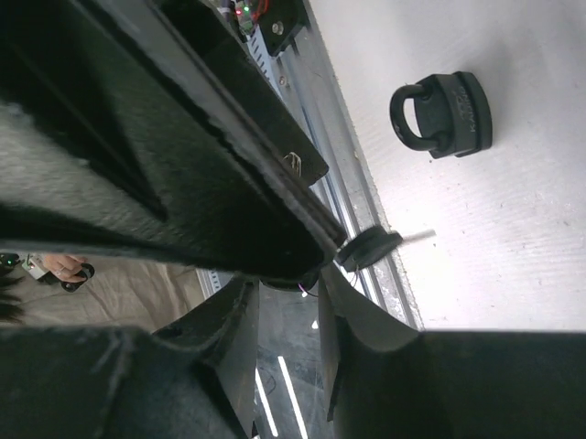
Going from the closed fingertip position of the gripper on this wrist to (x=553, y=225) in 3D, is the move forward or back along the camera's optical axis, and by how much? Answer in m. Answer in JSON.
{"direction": "forward", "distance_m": 0.079}

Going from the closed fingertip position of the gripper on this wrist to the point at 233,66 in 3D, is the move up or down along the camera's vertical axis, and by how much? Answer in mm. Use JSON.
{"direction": "up", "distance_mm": 79}

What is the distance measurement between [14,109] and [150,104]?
0.067 ft

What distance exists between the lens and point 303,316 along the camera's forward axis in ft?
1.617

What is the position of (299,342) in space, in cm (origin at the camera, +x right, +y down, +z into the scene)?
(0.8, 17.4, 51.4)

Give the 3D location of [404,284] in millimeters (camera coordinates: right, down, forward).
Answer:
(105, 60, 341)

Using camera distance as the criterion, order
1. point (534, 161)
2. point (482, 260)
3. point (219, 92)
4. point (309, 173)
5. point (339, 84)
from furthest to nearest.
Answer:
point (339, 84) > point (482, 260) > point (534, 161) > point (309, 173) > point (219, 92)

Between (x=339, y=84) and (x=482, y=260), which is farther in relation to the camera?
(x=339, y=84)

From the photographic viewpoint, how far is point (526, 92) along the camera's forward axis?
22.5 cm

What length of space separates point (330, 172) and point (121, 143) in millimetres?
337

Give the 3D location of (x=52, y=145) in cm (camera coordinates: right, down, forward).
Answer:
(-4.3, -1.3, 6.2)

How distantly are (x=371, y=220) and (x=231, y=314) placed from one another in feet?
0.943

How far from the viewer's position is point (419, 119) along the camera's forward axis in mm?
238

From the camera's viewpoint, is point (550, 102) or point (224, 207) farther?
point (550, 102)

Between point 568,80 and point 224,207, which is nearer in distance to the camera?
point 224,207

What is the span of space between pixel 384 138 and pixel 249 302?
0.261 meters

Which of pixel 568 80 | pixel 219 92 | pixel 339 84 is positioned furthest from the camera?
pixel 339 84

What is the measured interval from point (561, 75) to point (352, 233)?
0.223m

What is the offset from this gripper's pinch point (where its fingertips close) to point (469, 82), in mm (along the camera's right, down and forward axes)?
(120, -112, 91)

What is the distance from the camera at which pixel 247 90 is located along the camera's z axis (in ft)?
0.467

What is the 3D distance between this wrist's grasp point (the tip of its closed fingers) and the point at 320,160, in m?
0.046

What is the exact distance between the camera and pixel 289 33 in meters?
0.383

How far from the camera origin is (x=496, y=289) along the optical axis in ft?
0.876

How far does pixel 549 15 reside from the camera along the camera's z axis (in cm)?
20.8

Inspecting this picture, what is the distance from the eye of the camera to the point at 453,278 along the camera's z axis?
11.59 inches

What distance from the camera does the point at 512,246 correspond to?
0.252 meters

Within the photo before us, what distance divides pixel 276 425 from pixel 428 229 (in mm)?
518
